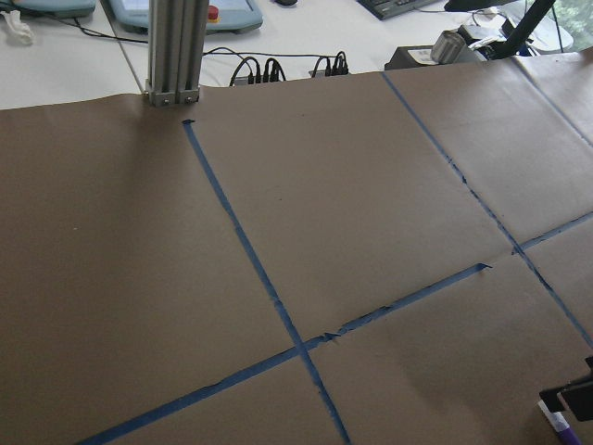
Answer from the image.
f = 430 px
**Camera distance of pixel (442, 111)?
(a) 128.4 cm
(b) 79.4 cm
(c) 207.6 cm
(d) 49.1 cm**
b

**Camera distance of pixel (172, 194)?
(a) 52.3 cm
(b) 29.1 cm**
a

**Camera distance of pixel (508, 232)?
(a) 37.2 cm
(b) 120.4 cm
(c) 67.0 cm
(d) 20.7 cm**
c

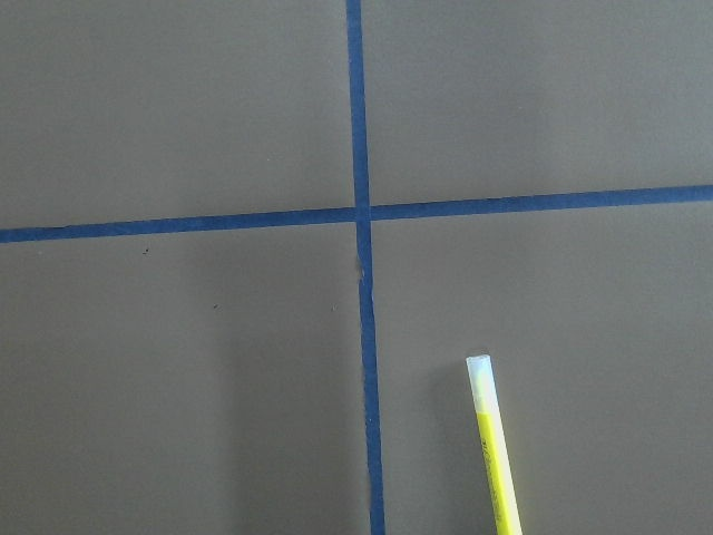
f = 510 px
**Camera distance of pixel (459, 457)?
(a) 19.9 cm
(b) 35.2 cm**
b

**Camera distance of pixel (90, 290)?
(a) 13.7 cm
(b) 22.7 cm
(c) 37.8 cm**
c

**Camera distance of pixel (58, 512)?
(a) 21.5 cm
(b) 38.2 cm
(c) 121.3 cm
(d) 68.1 cm**
b

